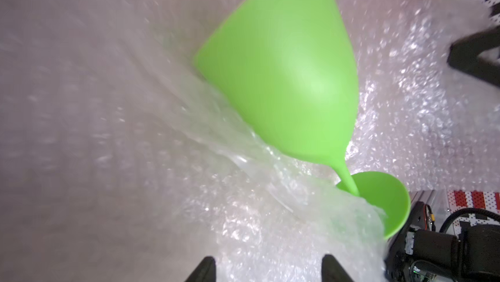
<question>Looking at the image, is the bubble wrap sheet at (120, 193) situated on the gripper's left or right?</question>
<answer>left</answer>
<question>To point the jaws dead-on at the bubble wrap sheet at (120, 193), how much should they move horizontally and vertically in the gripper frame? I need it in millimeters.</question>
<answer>left 82 and up 21</answer>
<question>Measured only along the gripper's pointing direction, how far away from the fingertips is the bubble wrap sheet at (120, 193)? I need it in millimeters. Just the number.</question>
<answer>26</answer>
